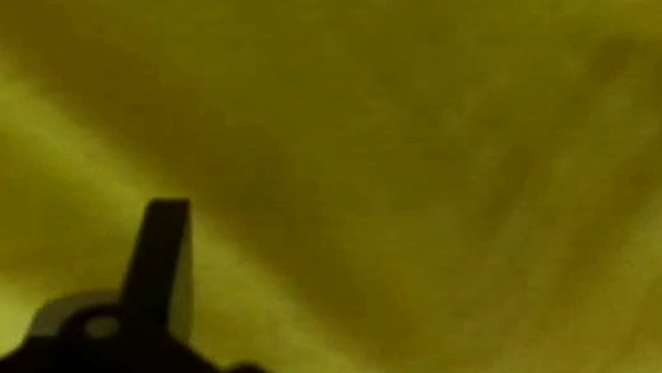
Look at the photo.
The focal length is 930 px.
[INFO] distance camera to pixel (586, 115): 9.1 inches
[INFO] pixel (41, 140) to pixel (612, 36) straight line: 5.7 inches
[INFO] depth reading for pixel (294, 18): 8.9 inches
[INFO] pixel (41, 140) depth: 9.2 inches
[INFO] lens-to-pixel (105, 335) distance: 4.4 inches
